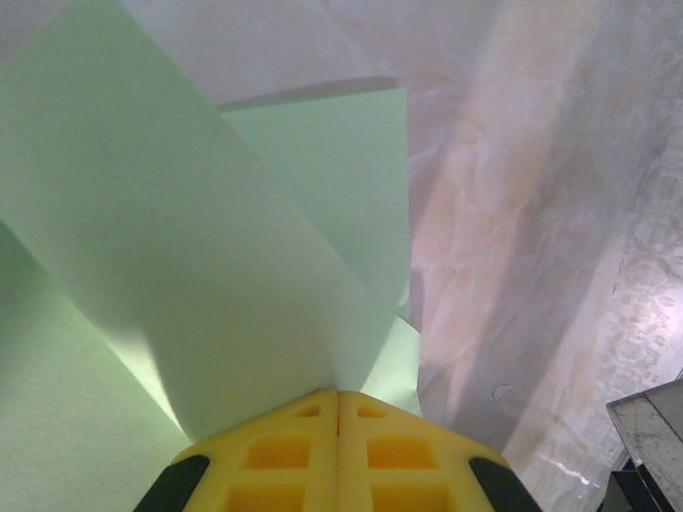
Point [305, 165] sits 74 mm from the camera.
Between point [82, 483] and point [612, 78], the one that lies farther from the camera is point [612, 78].
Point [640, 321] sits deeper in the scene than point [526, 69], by 168 mm.
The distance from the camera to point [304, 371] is 82 mm.
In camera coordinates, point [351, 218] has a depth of 84 mm.
